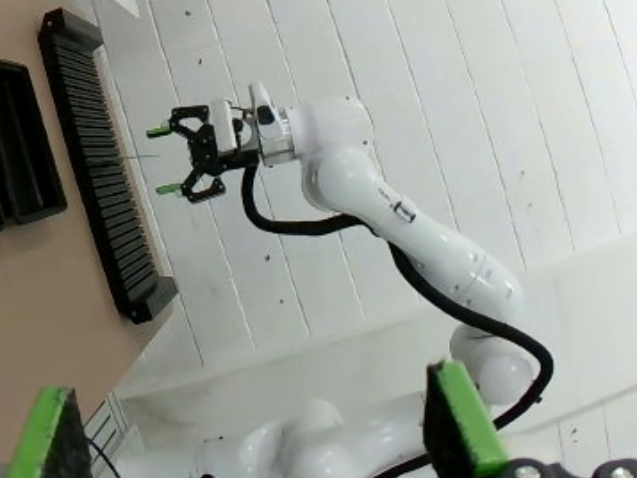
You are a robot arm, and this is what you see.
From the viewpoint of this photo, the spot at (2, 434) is 0.5 m away.
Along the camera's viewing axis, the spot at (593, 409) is 2.2 m out.
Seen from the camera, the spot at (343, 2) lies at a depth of 2.0 m.
